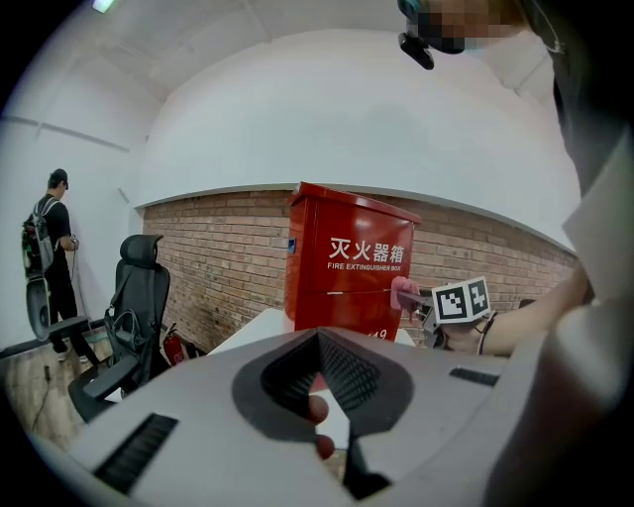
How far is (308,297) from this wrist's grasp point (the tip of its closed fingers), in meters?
0.20

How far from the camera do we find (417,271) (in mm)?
693

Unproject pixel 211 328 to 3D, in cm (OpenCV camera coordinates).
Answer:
(-85.4, 60.2, 100.5)

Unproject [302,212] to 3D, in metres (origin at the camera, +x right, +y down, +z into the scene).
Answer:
(-0.028, -0.087, 0.301)

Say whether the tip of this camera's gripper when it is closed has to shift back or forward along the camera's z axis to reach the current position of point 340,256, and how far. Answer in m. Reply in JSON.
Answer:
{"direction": "forward", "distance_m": 0.208}

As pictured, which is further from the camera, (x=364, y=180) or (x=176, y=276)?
(x=176, y=276)

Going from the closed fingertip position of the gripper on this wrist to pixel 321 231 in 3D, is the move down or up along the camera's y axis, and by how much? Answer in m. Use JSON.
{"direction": "up", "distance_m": 0.101}

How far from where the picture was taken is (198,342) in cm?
107.5

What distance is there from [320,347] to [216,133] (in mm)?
1287

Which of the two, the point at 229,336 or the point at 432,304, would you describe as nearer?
the point at 432,304

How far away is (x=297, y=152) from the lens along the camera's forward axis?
2.094ft

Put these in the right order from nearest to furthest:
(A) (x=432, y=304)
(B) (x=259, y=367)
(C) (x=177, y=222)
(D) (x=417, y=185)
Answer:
(B) (x=259, y=367)
(A) (x=432, y=304)
(D) (x=417, y=185)
(C) (x=177, y=222)

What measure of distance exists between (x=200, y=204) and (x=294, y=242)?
42.91 inches

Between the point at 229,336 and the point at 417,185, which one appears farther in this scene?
the point at 229,336

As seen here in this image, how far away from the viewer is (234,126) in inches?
27.66

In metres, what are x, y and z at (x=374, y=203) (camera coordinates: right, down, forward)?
(0.136, -0.119, 0.323)

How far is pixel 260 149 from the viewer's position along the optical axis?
677mm

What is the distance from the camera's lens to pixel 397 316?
406 millimetres

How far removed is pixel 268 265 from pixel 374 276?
2.148ft

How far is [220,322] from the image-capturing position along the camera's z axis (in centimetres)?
97.4

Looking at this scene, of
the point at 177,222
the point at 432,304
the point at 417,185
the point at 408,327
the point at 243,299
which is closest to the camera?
the point at 432,304

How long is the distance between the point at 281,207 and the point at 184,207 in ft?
3.08

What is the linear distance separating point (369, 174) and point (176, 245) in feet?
5.09

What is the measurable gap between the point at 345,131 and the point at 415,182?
40.2cm

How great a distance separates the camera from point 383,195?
0.70m

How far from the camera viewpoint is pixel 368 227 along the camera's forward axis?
1.090 feet

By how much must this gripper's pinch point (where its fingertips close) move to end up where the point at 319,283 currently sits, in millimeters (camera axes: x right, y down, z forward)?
(-1, 8, 200)
